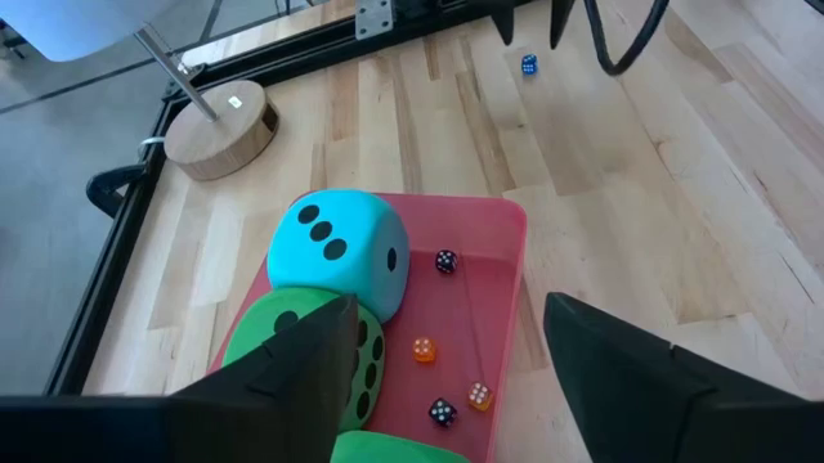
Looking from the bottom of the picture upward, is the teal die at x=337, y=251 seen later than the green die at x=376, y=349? yes
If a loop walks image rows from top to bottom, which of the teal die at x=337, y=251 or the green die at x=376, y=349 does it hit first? the teal die
